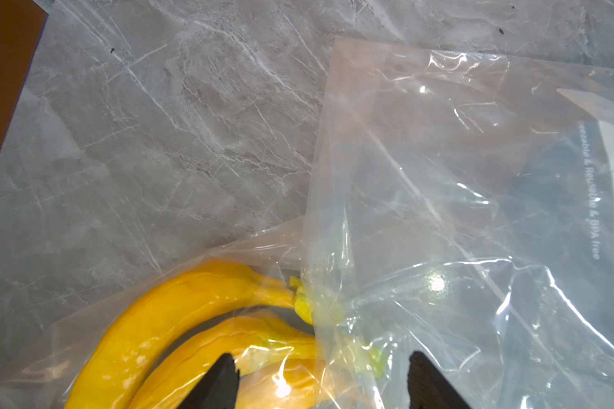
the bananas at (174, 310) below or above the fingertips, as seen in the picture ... Above
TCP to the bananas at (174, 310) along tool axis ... 55 millimetres
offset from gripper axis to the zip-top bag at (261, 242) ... 49 millimetres to the left, then 33 millimetres down
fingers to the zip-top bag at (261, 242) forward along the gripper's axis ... 123 millimetres
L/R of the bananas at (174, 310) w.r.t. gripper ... Left
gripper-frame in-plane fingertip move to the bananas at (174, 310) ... 85 millimetres to the left, then 32 millimetres down
